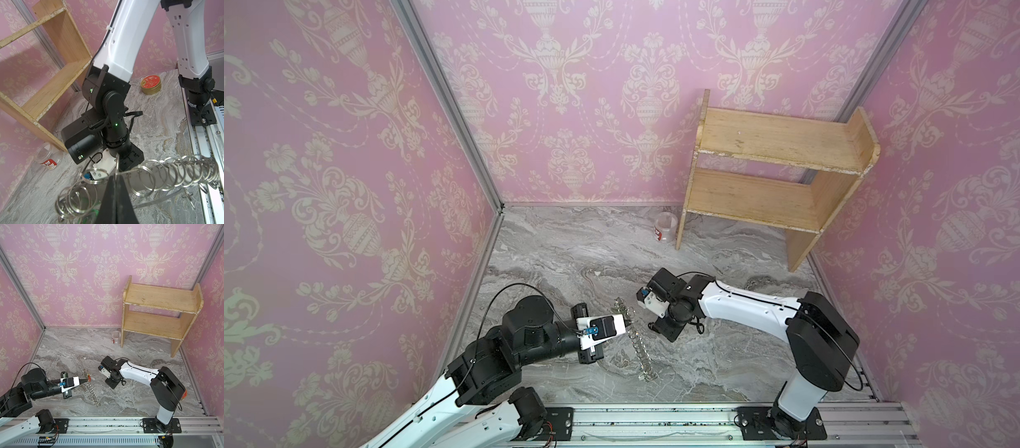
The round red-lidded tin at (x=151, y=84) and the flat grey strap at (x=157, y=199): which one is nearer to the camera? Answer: the flat grey strap
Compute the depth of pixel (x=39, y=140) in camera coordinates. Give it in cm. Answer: 72.8 cm
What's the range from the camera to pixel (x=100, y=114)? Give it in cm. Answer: 23.6 cm
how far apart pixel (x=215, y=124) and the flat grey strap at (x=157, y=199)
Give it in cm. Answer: 28.2 cm
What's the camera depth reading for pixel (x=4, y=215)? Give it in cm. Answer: 51.5 cm
